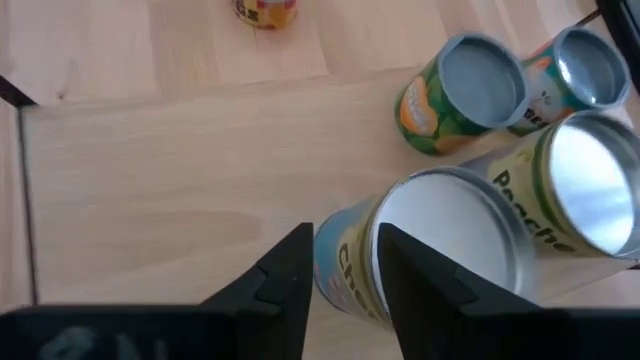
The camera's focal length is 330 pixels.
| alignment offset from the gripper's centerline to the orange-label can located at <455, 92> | Right 6.9 cm / up 3.7 cm. |
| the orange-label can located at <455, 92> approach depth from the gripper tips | 10.2 cm. |
